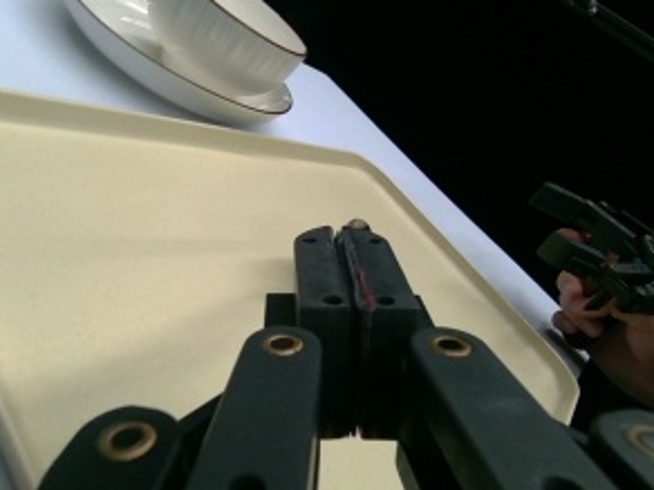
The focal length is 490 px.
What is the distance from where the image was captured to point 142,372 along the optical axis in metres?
0.156

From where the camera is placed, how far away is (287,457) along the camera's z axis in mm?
51

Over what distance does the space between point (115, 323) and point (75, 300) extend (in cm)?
1.5

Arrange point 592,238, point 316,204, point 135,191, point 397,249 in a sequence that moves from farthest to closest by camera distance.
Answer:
point 592,238
point 397,249
point 316,204
point 135,191

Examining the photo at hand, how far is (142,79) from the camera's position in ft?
0.935

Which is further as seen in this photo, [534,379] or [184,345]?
[534,379]

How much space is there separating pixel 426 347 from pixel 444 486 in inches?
0.75

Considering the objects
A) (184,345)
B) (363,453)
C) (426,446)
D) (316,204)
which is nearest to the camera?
(426,446)

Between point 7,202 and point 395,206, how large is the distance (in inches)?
13.16

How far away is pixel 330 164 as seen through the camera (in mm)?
416

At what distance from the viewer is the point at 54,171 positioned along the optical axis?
0.195 m

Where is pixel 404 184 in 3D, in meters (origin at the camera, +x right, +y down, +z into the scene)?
(0.083, -0.066, 0.542)

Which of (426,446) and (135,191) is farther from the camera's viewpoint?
(135,191)

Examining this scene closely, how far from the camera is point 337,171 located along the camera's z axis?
0.418 meters

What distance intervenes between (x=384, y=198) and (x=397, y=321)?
37.5 centimetres

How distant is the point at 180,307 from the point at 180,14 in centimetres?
19.4

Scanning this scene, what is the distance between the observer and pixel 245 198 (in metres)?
0.285

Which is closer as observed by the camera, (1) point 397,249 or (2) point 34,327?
(2) point 34,327

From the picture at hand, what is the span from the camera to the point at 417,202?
52.1cm

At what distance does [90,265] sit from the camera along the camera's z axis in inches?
6.84

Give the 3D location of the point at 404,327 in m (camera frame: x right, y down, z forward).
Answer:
(0.012, 0.014, 0.081)

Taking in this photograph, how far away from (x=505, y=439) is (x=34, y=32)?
32.7 cm

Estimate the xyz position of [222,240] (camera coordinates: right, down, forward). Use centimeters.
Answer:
(-5.2, -0.2, 24.0)
